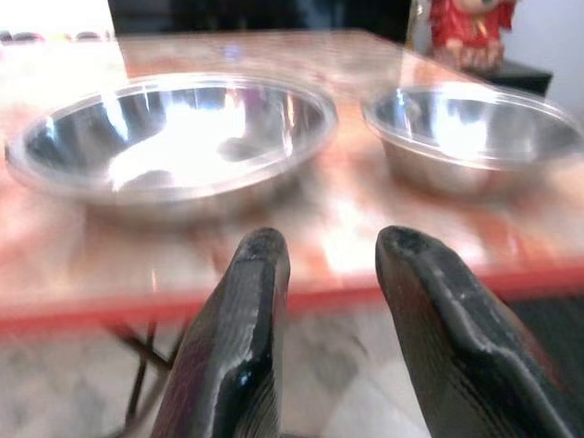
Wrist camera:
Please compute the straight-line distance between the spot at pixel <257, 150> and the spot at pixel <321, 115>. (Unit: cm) My estimate is 5.5 cm.
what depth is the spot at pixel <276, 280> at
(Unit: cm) Approximately 7.1 cm.
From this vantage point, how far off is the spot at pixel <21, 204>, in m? 0.246 m.
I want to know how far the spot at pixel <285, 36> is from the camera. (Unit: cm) Depth: 86.9 cm.
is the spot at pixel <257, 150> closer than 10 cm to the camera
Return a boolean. false
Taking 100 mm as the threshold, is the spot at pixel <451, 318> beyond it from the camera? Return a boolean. false
